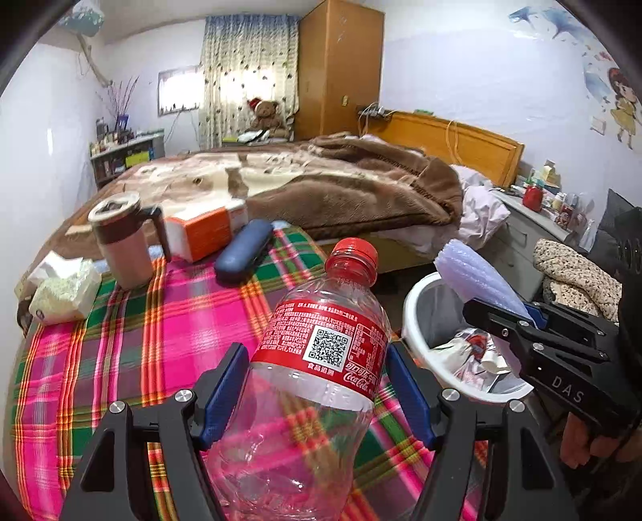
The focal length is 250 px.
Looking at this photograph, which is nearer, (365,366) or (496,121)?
(365,366)

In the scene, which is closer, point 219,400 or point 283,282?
point 219,400

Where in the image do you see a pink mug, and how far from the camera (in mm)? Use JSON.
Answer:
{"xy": [124, 241], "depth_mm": 262}

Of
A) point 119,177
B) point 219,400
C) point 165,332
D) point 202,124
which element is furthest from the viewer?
point 202,124

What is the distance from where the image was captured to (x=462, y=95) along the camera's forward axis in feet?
3.374

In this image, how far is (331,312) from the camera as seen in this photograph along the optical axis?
10.3cm

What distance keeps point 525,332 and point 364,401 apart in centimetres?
9.8

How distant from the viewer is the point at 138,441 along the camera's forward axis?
5.5 centimetres

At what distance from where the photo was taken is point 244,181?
0.874m

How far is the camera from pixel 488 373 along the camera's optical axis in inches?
12.18

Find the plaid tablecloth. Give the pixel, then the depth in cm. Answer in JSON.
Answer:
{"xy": [120, 341], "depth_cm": 23.5}

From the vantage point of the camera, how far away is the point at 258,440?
77 mm

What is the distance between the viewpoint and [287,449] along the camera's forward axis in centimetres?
7.5

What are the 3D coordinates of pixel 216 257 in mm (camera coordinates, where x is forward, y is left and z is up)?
(383, 169, 40)

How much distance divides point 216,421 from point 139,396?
0.673 feet

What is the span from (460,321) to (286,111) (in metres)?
2.644

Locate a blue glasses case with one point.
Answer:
[243,253]

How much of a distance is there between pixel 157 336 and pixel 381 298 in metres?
0.942

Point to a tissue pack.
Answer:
(64, 289)

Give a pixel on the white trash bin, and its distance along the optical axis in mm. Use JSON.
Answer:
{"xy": [417, 305], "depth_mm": 335}

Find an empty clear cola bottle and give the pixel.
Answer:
(321,361)

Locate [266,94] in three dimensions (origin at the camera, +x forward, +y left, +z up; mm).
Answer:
(2015, 548, 1972)

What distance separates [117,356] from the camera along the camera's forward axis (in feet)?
0.713
